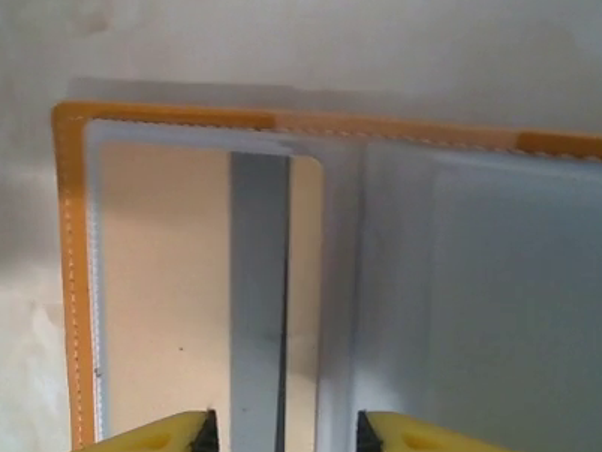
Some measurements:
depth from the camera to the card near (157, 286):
12.2 cm
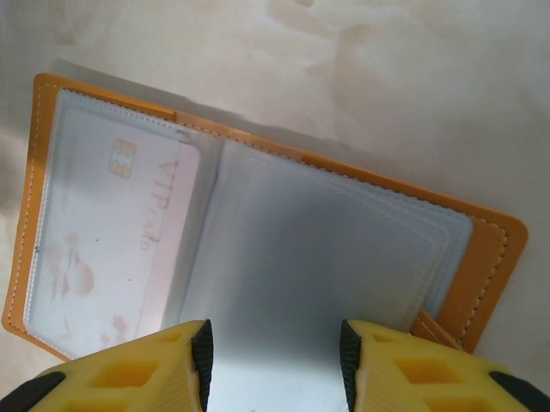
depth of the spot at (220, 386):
11.3 cm
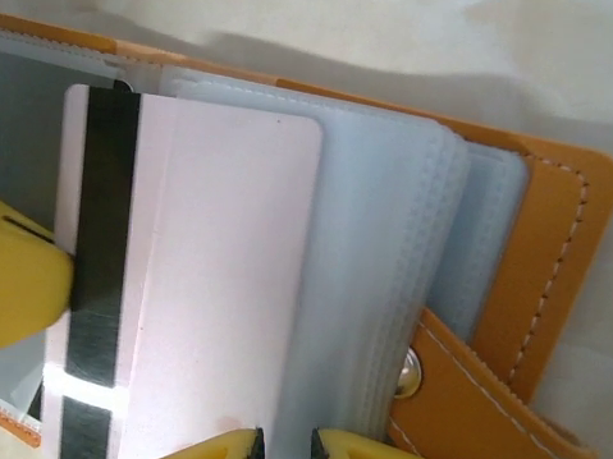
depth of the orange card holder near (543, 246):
7.4 cm
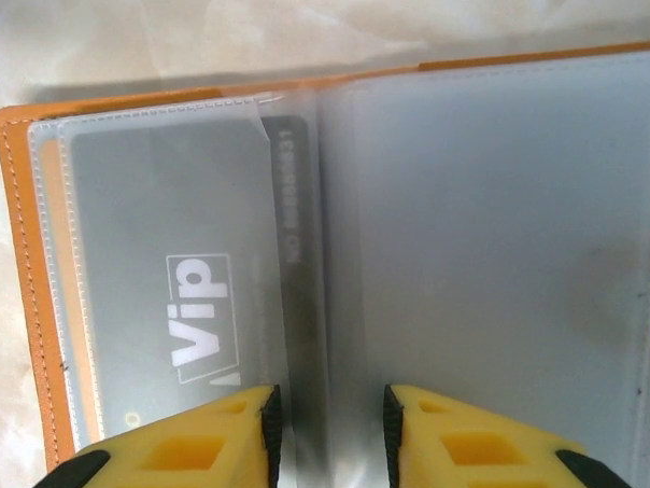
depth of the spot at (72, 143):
9.8 cm
